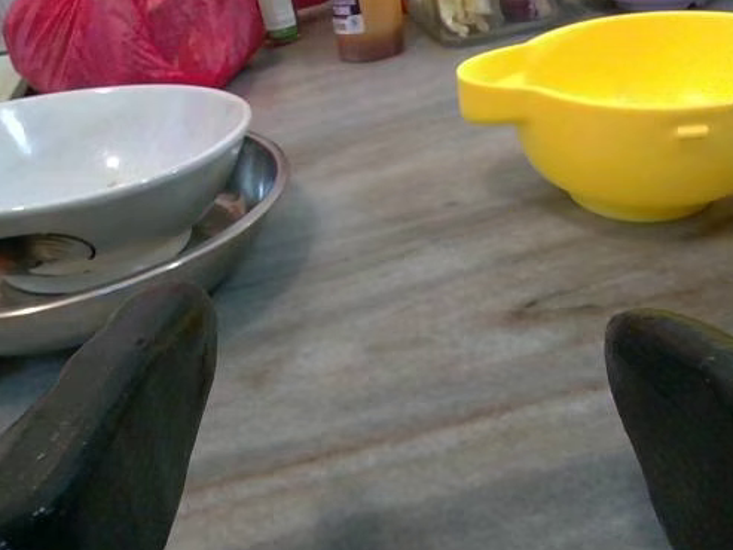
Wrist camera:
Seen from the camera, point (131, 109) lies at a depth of 290 mm.
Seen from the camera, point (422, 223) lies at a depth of 254 mm.
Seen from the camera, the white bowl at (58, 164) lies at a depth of 277 mm.
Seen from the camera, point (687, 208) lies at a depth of 211 mm.
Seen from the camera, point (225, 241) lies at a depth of 201 mm.
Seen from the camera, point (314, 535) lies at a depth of 147 mm.
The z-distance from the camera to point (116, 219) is 195 mm.
